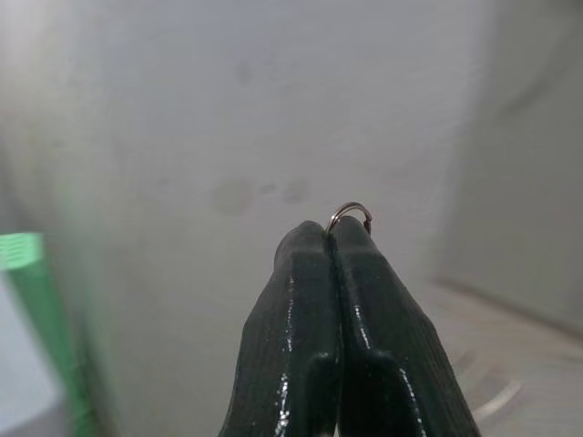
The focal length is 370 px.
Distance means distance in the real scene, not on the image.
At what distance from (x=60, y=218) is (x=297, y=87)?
0.93 metres

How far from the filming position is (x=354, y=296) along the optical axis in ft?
0.22

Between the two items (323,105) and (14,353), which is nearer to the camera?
(323,105)

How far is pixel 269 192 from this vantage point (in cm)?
36.6

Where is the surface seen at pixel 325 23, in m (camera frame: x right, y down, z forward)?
(0.026, -0.149, 0.283)

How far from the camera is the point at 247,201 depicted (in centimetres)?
39.4

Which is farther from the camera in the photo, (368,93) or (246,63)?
(246,63)

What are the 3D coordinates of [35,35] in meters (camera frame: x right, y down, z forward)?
(-0.610, -0.430, 0.870)

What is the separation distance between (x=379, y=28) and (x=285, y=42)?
0.09 metres

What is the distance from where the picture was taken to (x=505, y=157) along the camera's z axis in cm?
20.9

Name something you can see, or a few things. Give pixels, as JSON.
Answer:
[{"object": "key ring", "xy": [351, 212]}]

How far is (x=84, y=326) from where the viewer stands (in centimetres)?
102.0

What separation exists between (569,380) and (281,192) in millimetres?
250

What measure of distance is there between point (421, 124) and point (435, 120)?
0.40 inches

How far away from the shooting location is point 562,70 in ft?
0.60

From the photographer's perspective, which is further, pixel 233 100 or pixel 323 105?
pixel 233 100

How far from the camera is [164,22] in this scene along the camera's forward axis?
450mm

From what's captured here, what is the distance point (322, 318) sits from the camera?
0.203 feet
